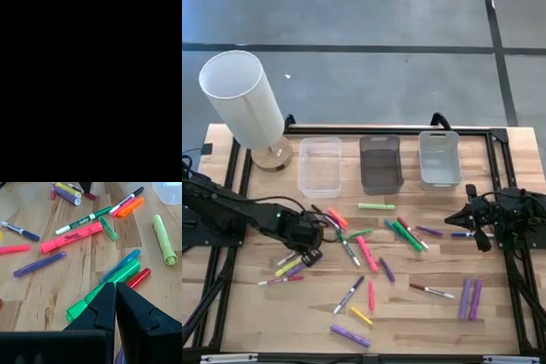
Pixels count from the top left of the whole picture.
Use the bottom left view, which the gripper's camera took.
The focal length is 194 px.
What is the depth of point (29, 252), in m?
0.35
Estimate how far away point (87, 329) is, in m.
0.06
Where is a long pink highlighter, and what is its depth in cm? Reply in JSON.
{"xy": [71, 237], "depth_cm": 35.0}
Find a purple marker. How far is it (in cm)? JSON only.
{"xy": [39, 264], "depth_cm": 31.5}
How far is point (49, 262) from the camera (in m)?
0.32
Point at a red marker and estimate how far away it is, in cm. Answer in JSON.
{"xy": [138, 278], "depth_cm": 26.3}
